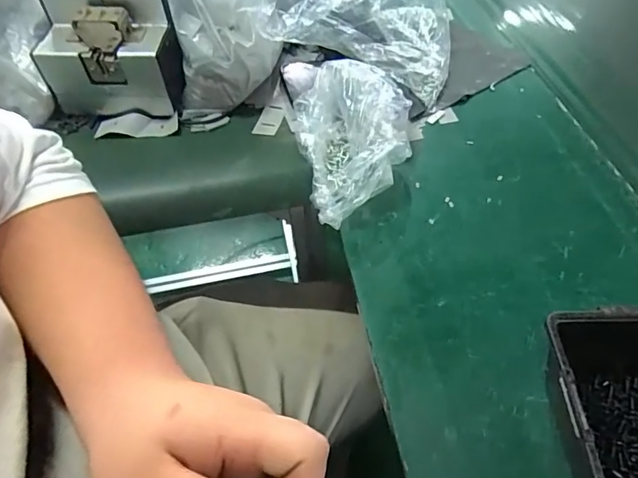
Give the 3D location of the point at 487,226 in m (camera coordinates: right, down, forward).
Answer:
(0.155, -0.012, 0.435)

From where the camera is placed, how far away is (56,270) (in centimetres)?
30.6

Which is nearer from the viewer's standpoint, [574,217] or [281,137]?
[574,217]

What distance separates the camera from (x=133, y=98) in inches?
20.25

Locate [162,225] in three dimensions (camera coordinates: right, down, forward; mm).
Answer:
(-152, -15, 477)

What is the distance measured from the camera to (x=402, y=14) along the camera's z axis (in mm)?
632

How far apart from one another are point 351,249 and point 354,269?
23mm

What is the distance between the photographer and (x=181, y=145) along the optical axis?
511 millimetres

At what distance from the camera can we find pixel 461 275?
40.3 centimetres

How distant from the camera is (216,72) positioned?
1.616 ft

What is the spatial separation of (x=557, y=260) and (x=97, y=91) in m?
0.481

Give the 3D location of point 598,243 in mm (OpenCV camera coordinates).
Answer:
(246, 3, 415)

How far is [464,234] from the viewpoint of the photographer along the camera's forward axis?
0.431 m

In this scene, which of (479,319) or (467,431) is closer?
(467,431)

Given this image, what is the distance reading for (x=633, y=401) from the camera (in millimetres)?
325

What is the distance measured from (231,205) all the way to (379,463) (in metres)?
0.739

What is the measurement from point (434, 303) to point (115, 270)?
0.239 meters

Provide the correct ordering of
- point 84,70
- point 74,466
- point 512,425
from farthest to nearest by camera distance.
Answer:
1. point 84,70
2. point 512,425
3. point 74,466

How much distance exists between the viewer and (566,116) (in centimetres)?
53.1

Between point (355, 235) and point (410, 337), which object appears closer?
point (410, 337)

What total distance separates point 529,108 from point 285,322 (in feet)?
1.209

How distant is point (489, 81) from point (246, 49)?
11.28 inches

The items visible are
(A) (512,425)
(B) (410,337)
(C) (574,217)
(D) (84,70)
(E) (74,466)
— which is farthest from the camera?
(D) (84,70)
